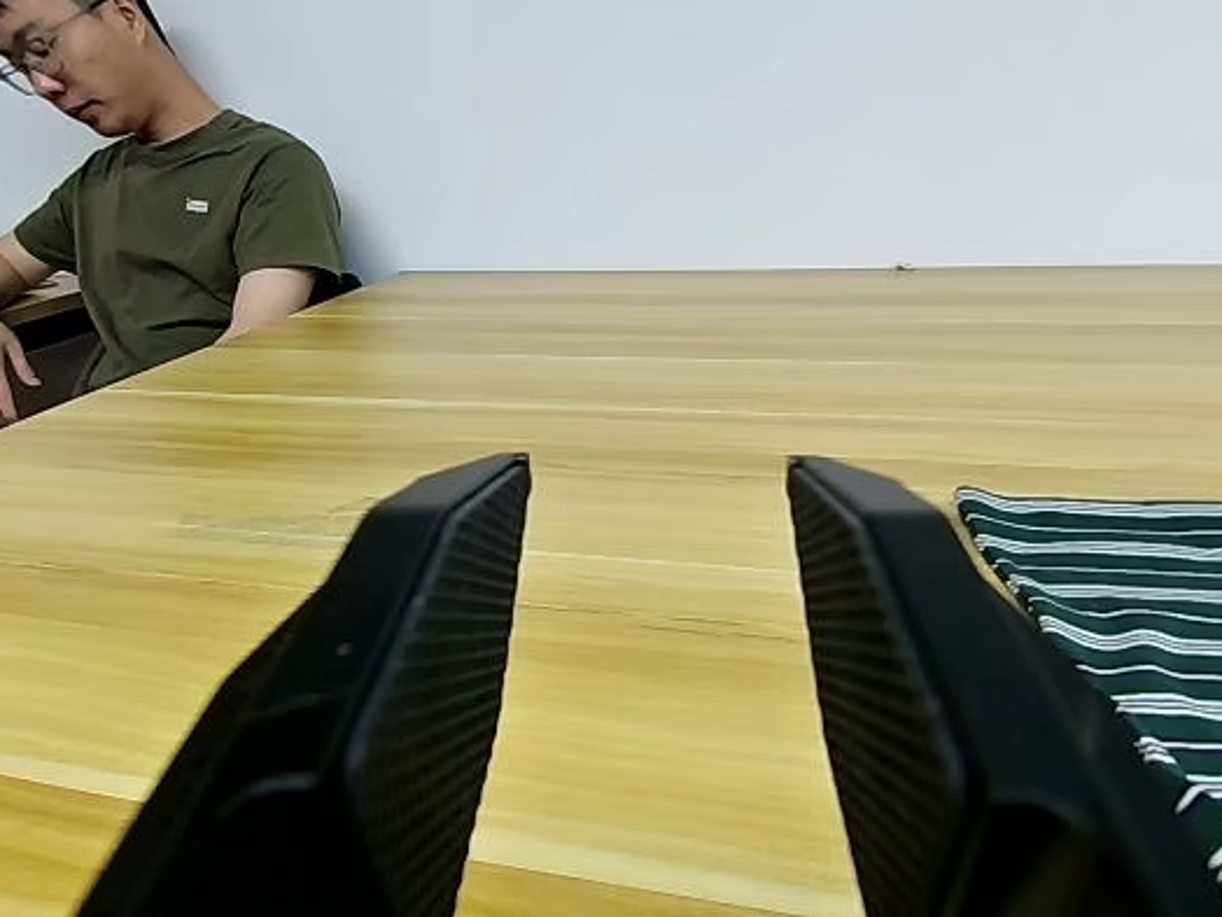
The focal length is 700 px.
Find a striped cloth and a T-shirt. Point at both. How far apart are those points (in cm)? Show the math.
Striped cloth: at (1216, 619), depth ≈ 27.6 cm
T-shirt: at (159, 227), depth ≈ 87.8 cm
Offset across the image ≈ 87.1 cm
Depth offset = 87.8 - 27.6 = 60.2 cm
Total distance = √(offset across the image² + depth offset²) = √(87.1² + 60.2²) = 105.9 cm
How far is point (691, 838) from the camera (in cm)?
21.4
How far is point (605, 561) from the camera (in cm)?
34.0
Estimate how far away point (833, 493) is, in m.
0.082
